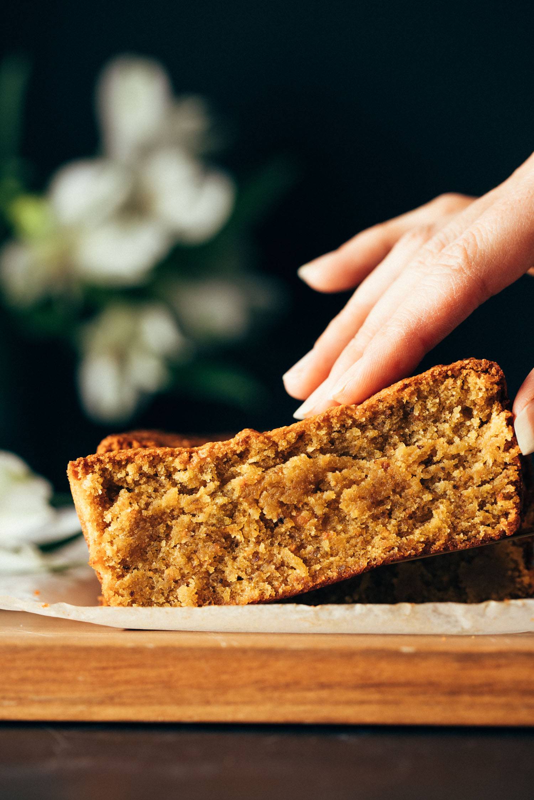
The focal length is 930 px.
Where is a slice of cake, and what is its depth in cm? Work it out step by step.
Position in the image: (305, 497)
Endpoints: (90, 548), (516, 446)
Apparent size = √((516 - 90)² + (548 - 446)²) = 438 px
True size ≈ 11.0 cm
Distance = focal length × true size / apparent size = 930 × 11.0 / 438 = 23.4 cm
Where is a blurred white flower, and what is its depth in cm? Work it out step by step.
Position in the image: (127, 357)
Endpoints: (89, 415), (162, 305)
Apparent size = √((162 - 89)² + (415 - 305)²) = 132 px
True size ≈ 5.6 cm
Distance = focal length × true size / apparent size = 930 × 5.6 / 132 = 39.5 cm
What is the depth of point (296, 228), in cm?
52.5
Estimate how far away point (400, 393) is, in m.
0.232
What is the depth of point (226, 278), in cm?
41.3
